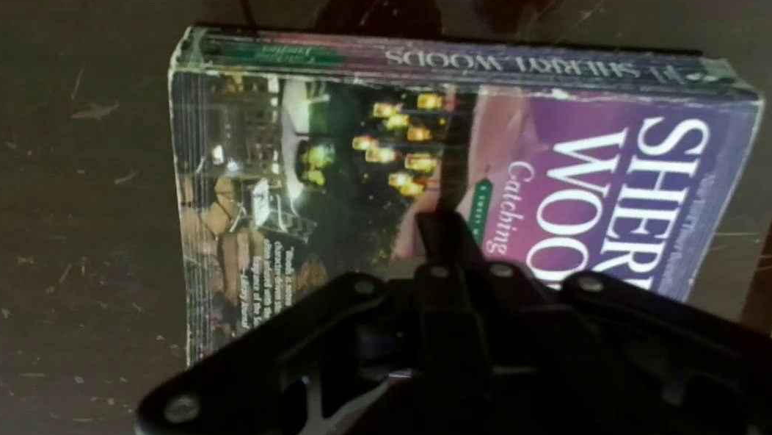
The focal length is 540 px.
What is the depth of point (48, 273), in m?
0.21
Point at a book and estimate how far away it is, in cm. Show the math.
Location: (579, 144)
Endpoints: (178, 196), (746, 156)
Span in pixels = sqrt((746 - 178)^2 + (196 - 156)^2) = 569 px
Real span: about 16.8 cm
Depth = focal length * real span / span in pixels = 540 * 16.8 / 569 = 15.9 cm
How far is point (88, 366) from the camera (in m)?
0.23
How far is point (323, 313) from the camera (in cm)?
11.0
